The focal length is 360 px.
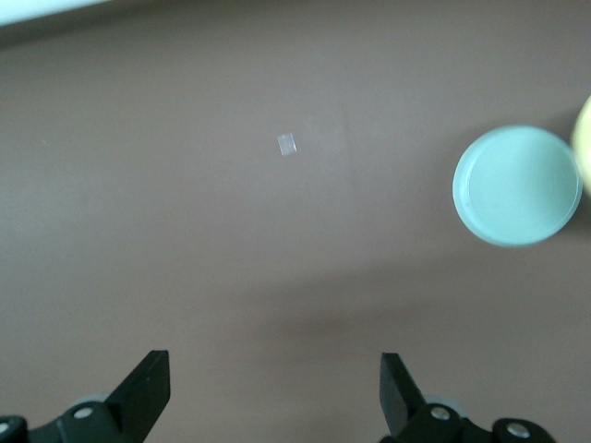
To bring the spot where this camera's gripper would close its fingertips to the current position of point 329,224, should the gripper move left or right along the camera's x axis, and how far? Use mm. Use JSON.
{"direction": "right", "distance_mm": 59}

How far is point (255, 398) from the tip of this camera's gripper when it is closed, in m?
0.497

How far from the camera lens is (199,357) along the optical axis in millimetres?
607

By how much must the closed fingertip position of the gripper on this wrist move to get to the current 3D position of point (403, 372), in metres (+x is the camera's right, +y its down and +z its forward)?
(0.049, -0.008, -0.034)

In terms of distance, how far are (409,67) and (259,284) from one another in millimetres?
408

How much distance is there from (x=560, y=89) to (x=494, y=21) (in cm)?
13.8

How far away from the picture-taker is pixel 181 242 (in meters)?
0.594

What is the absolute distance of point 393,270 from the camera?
559 millimetres

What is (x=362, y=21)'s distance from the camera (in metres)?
0.535

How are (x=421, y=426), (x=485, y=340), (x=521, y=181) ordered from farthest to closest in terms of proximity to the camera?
(x=485, y=340) > (x=521, y=181) > (x=421, y=426)

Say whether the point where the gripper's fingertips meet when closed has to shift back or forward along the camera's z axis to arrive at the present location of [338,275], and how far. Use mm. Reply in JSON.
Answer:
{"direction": "forward", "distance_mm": 405}

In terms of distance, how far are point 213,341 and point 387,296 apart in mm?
297

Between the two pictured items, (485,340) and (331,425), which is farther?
(331,425)

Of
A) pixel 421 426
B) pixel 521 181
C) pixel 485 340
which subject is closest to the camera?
pixel 421 426

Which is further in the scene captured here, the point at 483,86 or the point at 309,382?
the point at 309,382

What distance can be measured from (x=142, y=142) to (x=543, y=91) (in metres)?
0.620

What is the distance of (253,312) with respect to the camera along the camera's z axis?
58.9 centimetres

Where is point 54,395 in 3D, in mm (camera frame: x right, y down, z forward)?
(-443, 309, 644)

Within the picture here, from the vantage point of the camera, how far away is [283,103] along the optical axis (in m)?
0.558

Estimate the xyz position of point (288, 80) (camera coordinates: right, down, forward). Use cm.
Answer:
(-1.5, -22.5, 55.4)

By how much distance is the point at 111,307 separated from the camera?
617mm

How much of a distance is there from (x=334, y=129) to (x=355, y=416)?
464 mm

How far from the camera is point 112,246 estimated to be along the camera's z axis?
608 millimetres

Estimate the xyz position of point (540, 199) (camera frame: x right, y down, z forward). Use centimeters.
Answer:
(34.9, -3.7, 51.0)

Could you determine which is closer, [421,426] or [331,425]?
[421,426]

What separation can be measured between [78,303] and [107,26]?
470 mm

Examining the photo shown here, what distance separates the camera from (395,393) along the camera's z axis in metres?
0.123
